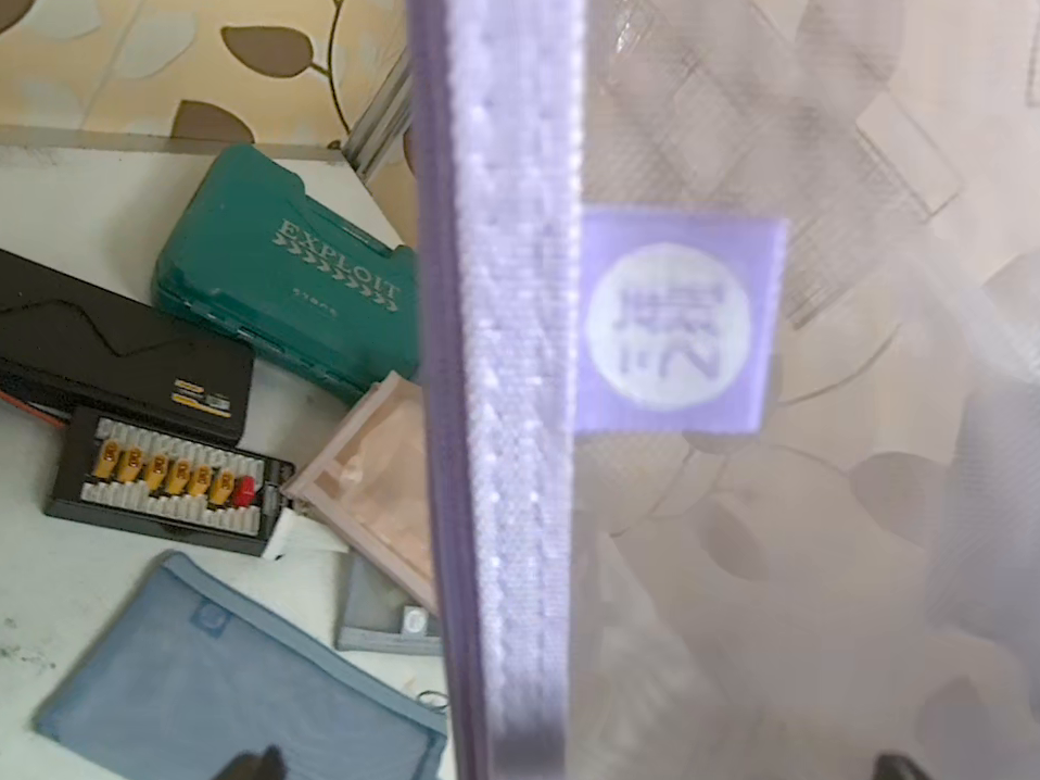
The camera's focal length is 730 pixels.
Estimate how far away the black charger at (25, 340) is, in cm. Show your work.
Actual span ~ 8.7 cm
Edge pixels: (5, 397), (52, 268)
Apparent span = sqrt((52 - 5)**2 + (397 - 268)**2) = 137 px
Distance = focal length * actual span / apparent span = 730 * 8.7 / 137 = 46.4 cm
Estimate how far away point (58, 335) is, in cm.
45.9
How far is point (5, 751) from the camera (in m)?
0.354
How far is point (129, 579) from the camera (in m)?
0.433
